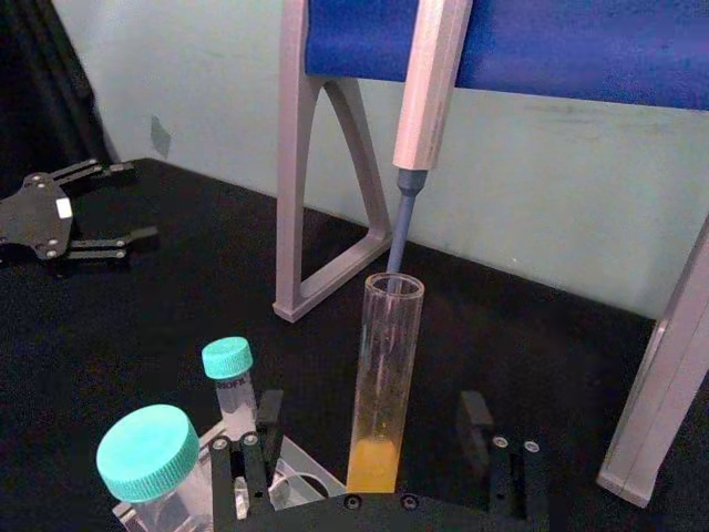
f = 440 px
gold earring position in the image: Not in frame.
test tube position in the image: column 388, row 367
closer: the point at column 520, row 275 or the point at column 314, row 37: The point at column 314, row 37.
